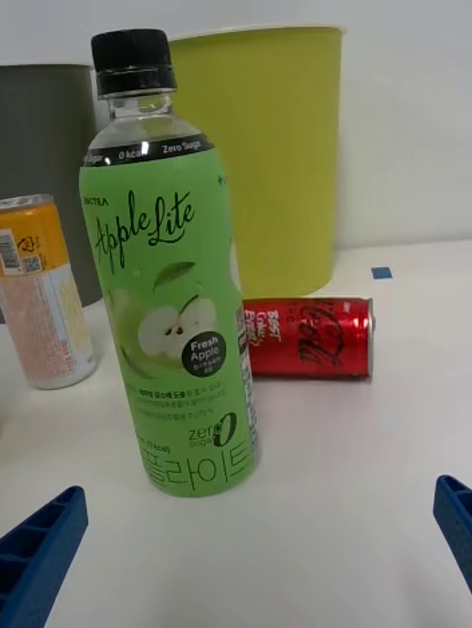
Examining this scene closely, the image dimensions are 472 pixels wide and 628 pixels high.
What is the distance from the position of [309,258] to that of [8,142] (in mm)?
294

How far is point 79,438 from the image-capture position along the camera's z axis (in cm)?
32.8

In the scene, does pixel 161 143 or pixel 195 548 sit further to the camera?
pixel 195 548

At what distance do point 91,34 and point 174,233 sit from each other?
491mm

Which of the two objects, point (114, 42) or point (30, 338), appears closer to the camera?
point (114, 42)

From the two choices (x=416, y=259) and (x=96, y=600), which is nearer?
(x=96, y=600)

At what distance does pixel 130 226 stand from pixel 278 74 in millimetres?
277

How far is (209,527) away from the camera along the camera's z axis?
0.24 metres

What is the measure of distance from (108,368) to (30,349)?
62 millimetres

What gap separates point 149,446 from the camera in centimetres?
25.8

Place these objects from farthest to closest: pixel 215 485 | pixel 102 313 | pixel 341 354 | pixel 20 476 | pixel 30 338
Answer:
pixel 102 313 → pixel 30 338 → pixel 341 354 → pixel 20 476 → pixel 215 485

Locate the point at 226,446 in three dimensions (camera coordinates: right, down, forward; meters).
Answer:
(-0.004, 0.065, 0.254)

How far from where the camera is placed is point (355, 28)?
569 mm

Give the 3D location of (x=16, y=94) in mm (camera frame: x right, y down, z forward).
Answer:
(-191, -192, 476)

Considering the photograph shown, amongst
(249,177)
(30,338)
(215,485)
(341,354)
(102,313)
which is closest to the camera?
(215,485)

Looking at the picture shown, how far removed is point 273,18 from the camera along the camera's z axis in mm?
572

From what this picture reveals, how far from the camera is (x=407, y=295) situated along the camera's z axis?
488mm

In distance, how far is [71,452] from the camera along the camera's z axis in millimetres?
316

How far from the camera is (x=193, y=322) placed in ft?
0.74

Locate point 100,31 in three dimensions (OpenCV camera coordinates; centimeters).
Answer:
(-14.7, -30.8, 59.4)

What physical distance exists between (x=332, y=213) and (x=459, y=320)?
0.17 m

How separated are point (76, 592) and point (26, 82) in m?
0.43

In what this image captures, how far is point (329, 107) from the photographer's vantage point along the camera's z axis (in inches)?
18.59
